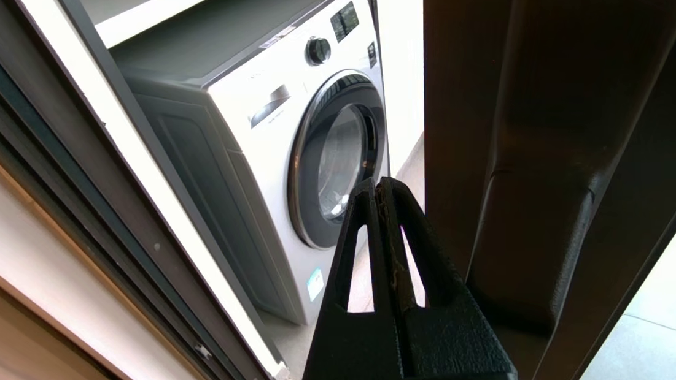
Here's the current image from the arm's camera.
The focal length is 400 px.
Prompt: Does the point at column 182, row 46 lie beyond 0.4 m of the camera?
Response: yes

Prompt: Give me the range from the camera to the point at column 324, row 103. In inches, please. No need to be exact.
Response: It's 37 in away.

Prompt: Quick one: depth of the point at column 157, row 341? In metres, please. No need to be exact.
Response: Roughly 0.74 m from the viewpoint.

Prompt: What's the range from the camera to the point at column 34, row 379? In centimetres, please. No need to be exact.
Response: It's 80 cm away.

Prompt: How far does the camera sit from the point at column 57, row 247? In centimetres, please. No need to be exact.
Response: Close to 56 cm.

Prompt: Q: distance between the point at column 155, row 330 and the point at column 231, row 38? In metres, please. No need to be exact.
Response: About 0.61 m.

